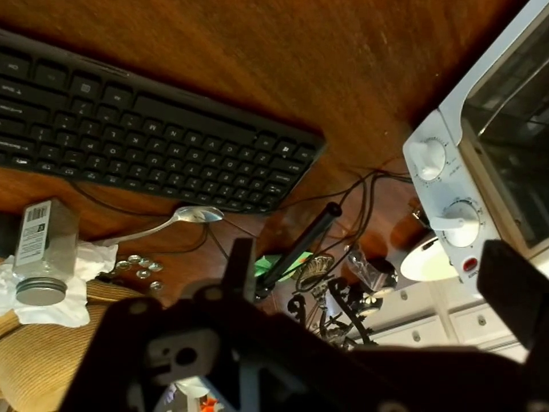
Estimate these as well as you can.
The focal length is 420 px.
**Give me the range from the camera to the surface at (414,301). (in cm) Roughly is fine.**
I'd say 177 centimeters.

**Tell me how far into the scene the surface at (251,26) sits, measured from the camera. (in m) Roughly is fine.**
The depth is 0.33 meters.

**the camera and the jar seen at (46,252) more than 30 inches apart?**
no

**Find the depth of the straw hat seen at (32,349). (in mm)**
Close to 557 millimeters.

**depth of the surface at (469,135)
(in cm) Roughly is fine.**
38 centimeters from the camera.

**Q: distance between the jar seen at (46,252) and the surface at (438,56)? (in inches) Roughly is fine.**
roughly 17 inches

